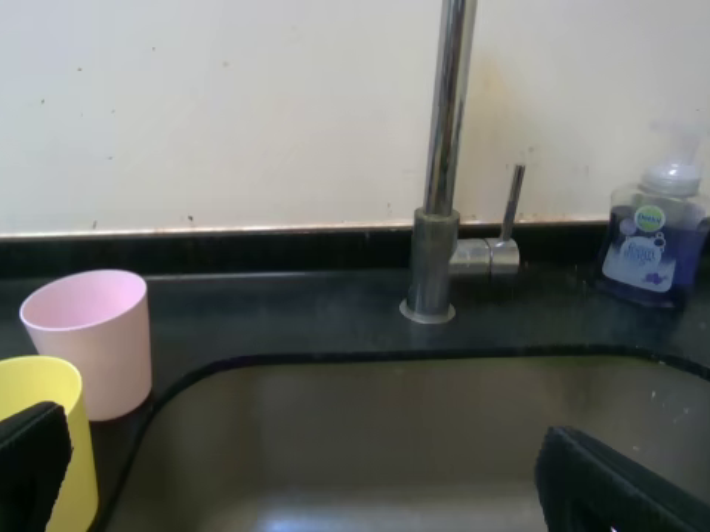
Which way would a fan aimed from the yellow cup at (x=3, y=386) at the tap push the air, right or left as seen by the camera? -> right
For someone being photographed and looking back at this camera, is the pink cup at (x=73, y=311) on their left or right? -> right
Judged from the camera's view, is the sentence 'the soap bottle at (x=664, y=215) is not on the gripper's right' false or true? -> false
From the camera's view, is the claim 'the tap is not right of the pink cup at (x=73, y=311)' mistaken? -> yes
